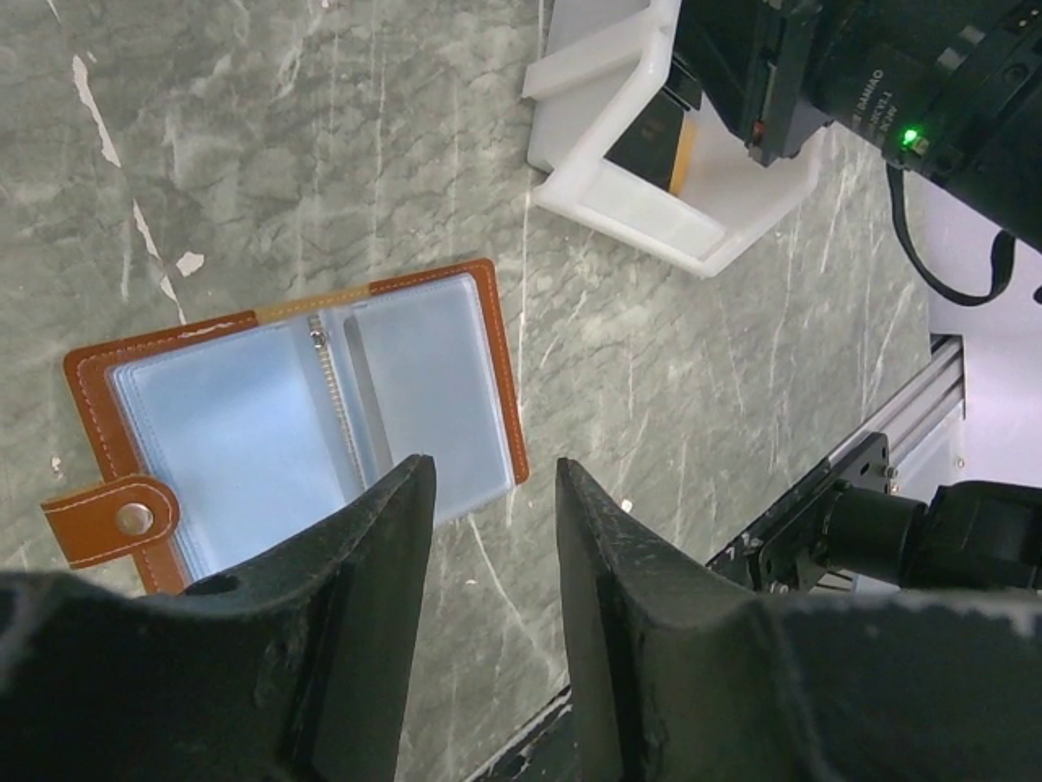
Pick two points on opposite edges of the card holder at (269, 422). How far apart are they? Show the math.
Real size ≈ 15.7 cm
Edge pixels: (106, 475), (512, 382)
Apparent size = √((512 - 106)² + (475 - 382)²) = 417 px
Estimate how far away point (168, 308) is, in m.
0.204
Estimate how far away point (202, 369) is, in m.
0.203
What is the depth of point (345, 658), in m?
0.078
